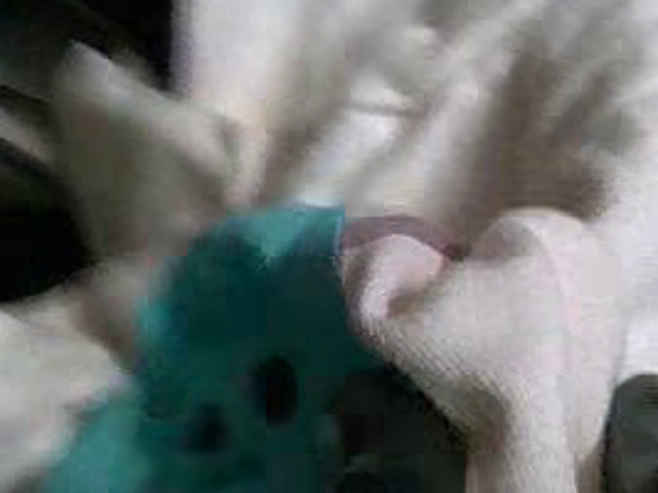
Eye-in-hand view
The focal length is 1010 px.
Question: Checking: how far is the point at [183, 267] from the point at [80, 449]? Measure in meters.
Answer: That's roughly 0.029 meters.

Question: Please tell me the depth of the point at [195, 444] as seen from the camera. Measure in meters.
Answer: Its depth is about 0.124 meters.

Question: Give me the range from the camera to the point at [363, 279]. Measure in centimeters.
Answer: Maybe 9.6 centimeters.

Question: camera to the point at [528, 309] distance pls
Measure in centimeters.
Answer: Around 8.4 centimeters.

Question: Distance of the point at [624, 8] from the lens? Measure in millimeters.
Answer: I'd say 155 millimeters.

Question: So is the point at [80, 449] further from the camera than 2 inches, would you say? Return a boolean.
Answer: true

